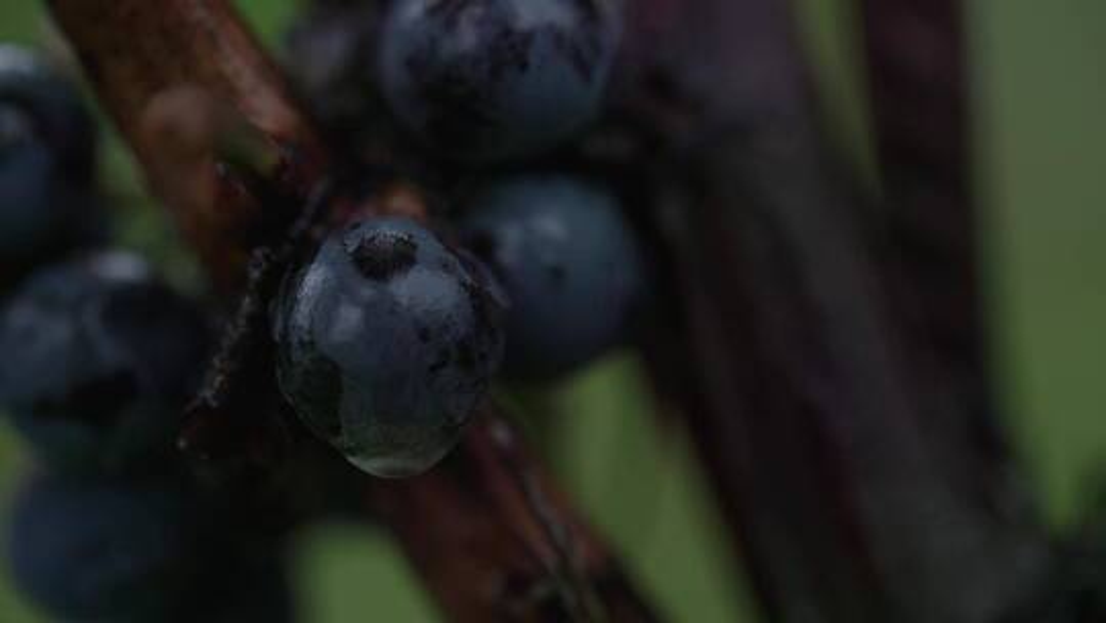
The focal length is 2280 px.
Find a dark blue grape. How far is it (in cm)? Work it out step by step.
Pixel: (388, 345)
Opposite edges: (379, 220), (396, 476)
Size in pixels = sqrt((396 - 379)**2 + (476 - 220)**2) = 257 px
Physical size ~ 1.4 cm
Distance from the camera = focal length * physical size / size in pixels = 2280 * 1.4 / 257 = 12.4 cm
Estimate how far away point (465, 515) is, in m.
0.142
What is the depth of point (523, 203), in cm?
14.9
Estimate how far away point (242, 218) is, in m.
0.133
